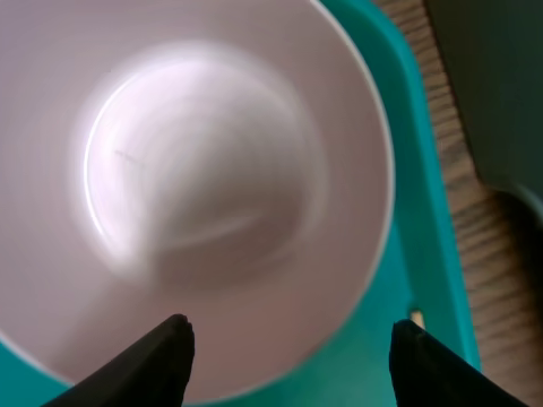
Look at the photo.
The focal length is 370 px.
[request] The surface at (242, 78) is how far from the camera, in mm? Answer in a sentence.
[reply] The photo places the surface at (242, 78) at a depth of 130 mm.
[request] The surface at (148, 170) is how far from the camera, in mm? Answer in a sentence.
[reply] The photo places the surface at (148, 170) at a depth of 136 mm.
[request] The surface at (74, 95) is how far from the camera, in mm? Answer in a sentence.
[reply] The photo places the surface at (74, 95) at a depth of 122 mm.
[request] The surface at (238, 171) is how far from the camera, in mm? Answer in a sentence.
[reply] The photo places the surface at (238, 171) at a depth of 137 mm.
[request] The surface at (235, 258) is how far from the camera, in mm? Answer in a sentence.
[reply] The photo places the surface at (235, 258) at a depth of 141 mm.
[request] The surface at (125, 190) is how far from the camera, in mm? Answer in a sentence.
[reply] The photo places the surface at (125, 190) at a depth of 136 mm.
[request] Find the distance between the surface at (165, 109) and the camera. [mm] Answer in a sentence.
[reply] From the viewpoint of this photo, the surface at (165, 109) is 134 mm away.
